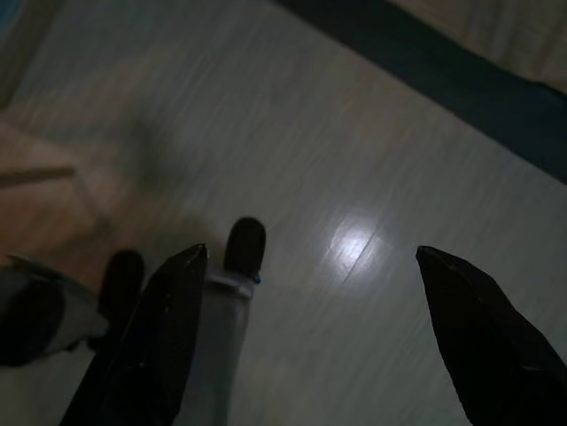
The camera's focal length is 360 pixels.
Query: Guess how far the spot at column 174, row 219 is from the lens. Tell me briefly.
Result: Approximately 652 millimeters.
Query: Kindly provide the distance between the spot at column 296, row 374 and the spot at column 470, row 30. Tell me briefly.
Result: 594 millimeters
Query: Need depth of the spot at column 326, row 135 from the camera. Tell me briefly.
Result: About 651 millimeters.
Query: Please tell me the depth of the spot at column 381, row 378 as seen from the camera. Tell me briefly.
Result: I'd estimate 646 millimeters.
